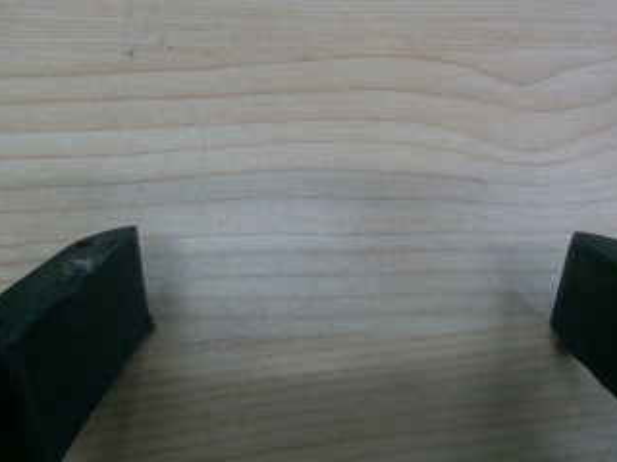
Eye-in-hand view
Please report the distance between the lens and the point at [394, 31]. (in cm) Leave out the unit.
Answer:
13.6
Farther one, the point at [201, 243] or the point at [614, 39]?
Answer:
point at [614, 39]
In terms of distance to the camera, which is greater: the point at [267, 27] or the point at [419, 410]?
Answer:
point at [267, 27]
Give me the direct distance from the point at [267, 27] to the point at [394, 31]. (in cm) Leave out the unit.
Answer:
4.2
Not the pixel distance, the real one: how far is the point at [440, 60] from the point at [614, 39], in cm? Leave out the unit.
Answer:
6.0
What's the depth of the point at [583, 147] in this frame, in cm? Leave out the unit.
Answer:
11.8
I want to know how far the point at [440, 60] is from the camera. (in cm) Leave out the unit.
Answer:
13.2
